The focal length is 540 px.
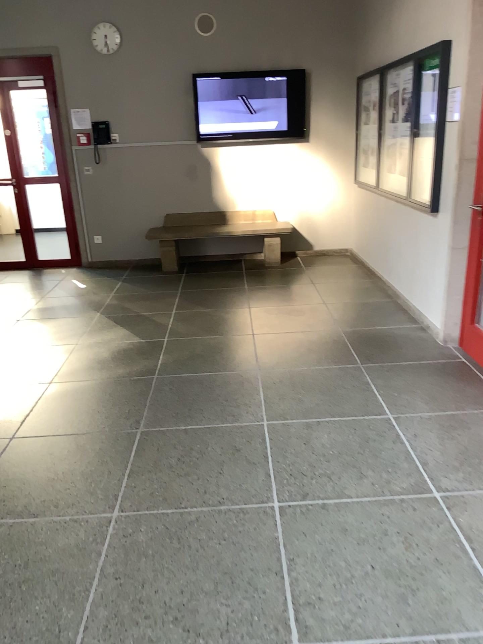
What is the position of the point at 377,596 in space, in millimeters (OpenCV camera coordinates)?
(456, 934, 1812)

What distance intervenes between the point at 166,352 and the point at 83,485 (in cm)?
158

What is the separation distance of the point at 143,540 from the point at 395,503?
1.05 meters

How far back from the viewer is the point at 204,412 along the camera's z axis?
3.06 m

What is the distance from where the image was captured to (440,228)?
378 cm

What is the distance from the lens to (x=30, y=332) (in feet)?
14.7

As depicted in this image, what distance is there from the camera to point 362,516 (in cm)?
219

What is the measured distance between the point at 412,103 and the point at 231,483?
10.6ft

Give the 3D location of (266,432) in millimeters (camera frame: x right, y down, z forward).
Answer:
(128, 596, 2834)

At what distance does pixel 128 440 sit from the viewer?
2820 millimetres

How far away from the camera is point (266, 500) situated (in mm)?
2312

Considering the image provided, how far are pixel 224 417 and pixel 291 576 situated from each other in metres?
1.18

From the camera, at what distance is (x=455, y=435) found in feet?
8.92

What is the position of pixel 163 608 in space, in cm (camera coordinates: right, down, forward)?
(-27, 97, 180)

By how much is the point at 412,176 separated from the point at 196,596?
3469 mm

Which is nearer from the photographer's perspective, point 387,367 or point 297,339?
point 387,367

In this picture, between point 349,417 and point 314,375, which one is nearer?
point 349,417

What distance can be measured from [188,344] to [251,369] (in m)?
0.68

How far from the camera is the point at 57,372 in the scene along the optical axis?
12.1 ft

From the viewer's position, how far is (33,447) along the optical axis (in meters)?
2.80

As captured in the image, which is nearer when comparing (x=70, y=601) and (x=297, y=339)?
(x=70, y=601)

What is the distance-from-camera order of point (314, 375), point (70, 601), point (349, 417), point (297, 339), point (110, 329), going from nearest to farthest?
point (70, 601) → point (349, 417) → point (314, 375) → point (297, 339) → point (110, 329)

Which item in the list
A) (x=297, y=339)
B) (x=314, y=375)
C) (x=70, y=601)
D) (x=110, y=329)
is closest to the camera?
(x=70, y=601)
